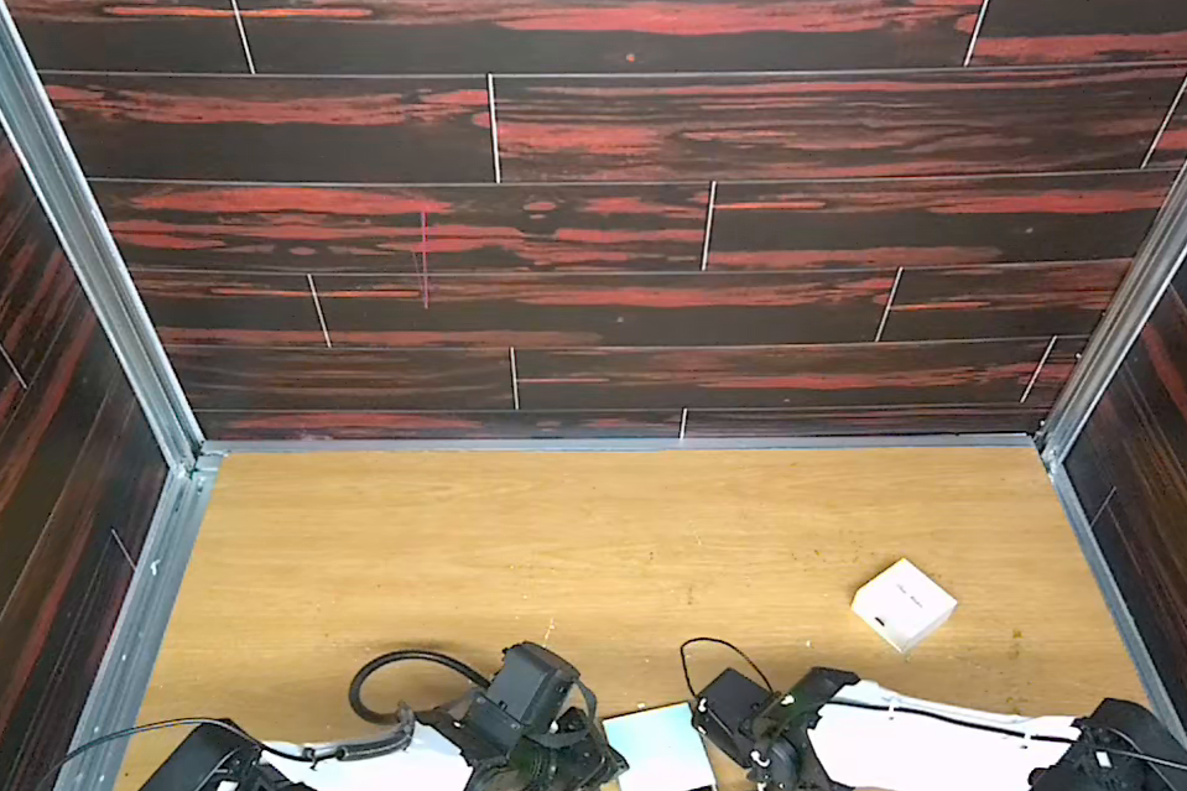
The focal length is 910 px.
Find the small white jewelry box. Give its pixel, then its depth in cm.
(907, 605), 102.6 cm
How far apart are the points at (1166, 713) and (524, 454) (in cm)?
82.6
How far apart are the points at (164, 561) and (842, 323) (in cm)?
89.0
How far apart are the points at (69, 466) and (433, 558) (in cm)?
41.5
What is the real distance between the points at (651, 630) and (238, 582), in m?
0.50
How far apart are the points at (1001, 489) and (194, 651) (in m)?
1.01
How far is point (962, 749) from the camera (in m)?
0.55
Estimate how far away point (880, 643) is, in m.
1.03
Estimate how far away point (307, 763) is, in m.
0.53
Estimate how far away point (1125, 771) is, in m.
0.52
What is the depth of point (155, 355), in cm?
112.8
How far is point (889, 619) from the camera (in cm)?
102.2
